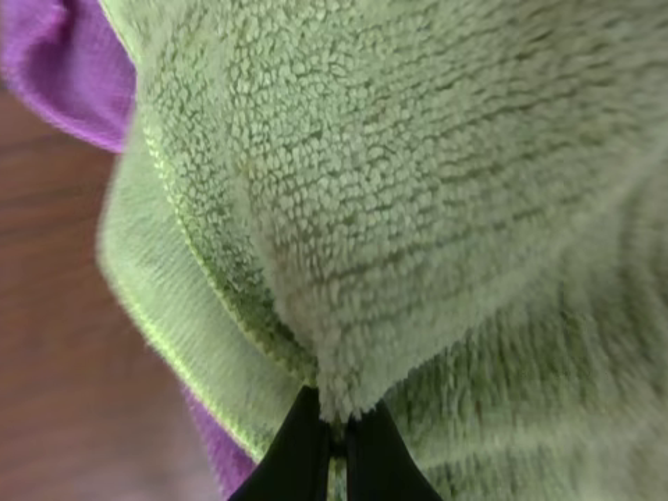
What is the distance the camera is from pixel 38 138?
142 millimetres

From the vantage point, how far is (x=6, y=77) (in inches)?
5.71

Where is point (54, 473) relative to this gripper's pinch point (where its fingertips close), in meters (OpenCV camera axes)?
(-0.082, 0.031, 0.036)

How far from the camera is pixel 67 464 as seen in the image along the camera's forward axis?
13.1 cm

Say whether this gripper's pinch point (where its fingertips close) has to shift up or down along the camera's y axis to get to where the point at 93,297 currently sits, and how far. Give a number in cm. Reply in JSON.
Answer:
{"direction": "up", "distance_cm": 2.0}

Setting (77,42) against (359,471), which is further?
(77,42)

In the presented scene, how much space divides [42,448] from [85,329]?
0.037 m

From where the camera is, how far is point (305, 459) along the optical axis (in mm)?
61

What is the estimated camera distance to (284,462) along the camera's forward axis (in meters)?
0.060

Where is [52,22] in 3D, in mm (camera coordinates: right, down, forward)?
(-78, -63, 124)

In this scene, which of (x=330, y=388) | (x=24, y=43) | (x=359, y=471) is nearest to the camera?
(x=359, y=471)

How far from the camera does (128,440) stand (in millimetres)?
130

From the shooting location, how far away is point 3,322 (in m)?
0.137

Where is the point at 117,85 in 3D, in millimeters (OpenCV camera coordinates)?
(-63, -48, 131)

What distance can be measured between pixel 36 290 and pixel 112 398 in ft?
0.134

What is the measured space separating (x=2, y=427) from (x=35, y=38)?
11.3cm

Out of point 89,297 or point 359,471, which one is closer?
point 359,471

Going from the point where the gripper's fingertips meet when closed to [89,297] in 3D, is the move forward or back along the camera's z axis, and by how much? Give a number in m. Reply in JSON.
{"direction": "forward", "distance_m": 0.040}

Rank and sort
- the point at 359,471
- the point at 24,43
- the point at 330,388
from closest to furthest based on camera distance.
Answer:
the point at 359,471 < the point at 330,388 < the point at 24,43

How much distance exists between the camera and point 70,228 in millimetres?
138

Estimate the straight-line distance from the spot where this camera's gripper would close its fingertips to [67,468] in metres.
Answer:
0.091

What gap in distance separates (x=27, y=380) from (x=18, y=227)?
0.047 metres

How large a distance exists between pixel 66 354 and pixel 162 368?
3.0 cm

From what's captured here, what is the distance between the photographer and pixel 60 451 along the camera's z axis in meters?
0.132

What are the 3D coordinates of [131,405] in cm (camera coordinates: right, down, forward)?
(-5.9, 4.5, 13.1)

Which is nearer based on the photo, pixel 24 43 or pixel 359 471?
pixel 359 471

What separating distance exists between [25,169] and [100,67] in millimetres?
41
